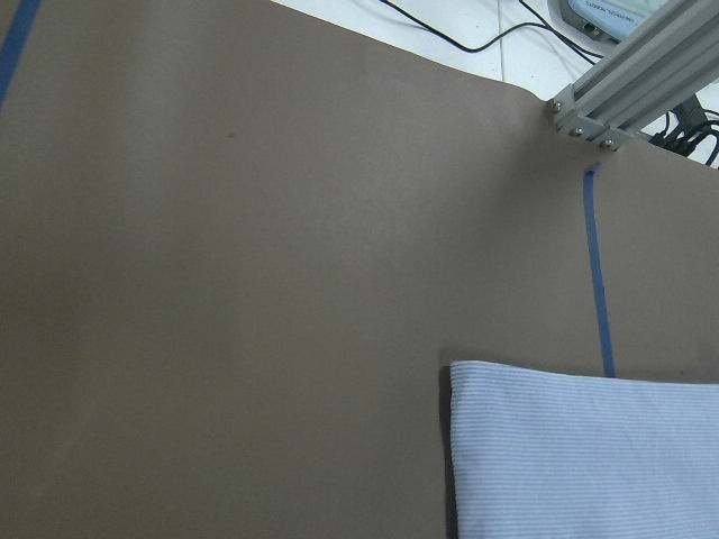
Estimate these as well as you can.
Operator: How much farther from the camera is the point at (695, 176) than the point at (336, 423), in centimeters? Reply in plain English.
Robot: The point at (695, 176) is 20.3 centimeters farther back.
Operator: Estimate the real-world distance between the point at (695, 176) and the point at (36, 366). Use centimeters. Reply in plain English.
Robot: I get 53.2 centimeters.
Operator: What distance is the point at (617, 230) from the camera at, in centimeters? Reply in plain English.
Robot: 41.2 centimeters from the camera.
Operator: Can you tell if the point at (370, 352) is more than 50 centimeters away from the camera?
Robot: No
Operator: What is the distance between the camera and the point at (132, 513), in centimeters? Reply in plain English.
Robot: 22.8 centimeters.
Operator: Is the camera closer to the point at (209, 130) than to the point at (36, 366)?
Robot: No
Operator: Estimate the distance that separates the point at (617, 230) and the point at (209, 130). Use centimeters. Reply in plain English.
Robot: They're about 31.3 centimeters apart.
Operator: How far apart, point to point, are the point at (370, 352) and the point at (336, 423), in centimeters? Reply in plain English.
Robot: Best guess: 4.5 centimeters.
